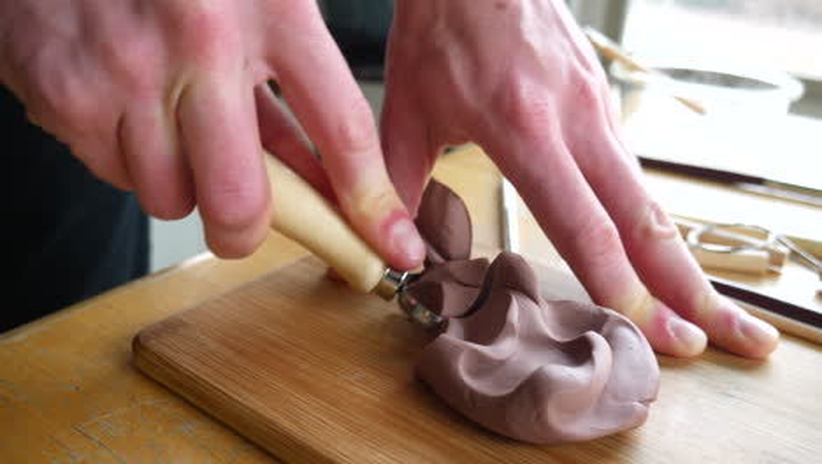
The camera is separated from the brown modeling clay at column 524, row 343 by 17.1 inches.
